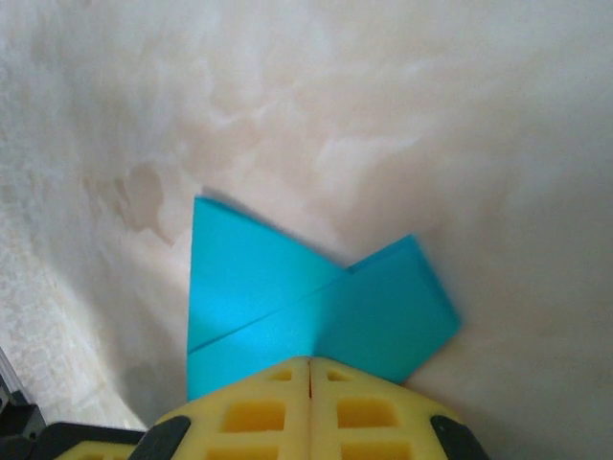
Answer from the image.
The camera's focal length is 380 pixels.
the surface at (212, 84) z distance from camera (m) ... 0.10
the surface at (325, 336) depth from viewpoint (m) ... 0.09
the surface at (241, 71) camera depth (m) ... 0.09
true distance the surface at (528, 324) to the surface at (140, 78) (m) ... 0.13
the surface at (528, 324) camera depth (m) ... 0.06
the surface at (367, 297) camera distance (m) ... 0.08
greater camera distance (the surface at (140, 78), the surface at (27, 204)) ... surface at (27, 204)
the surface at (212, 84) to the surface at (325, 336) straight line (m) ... 0.07
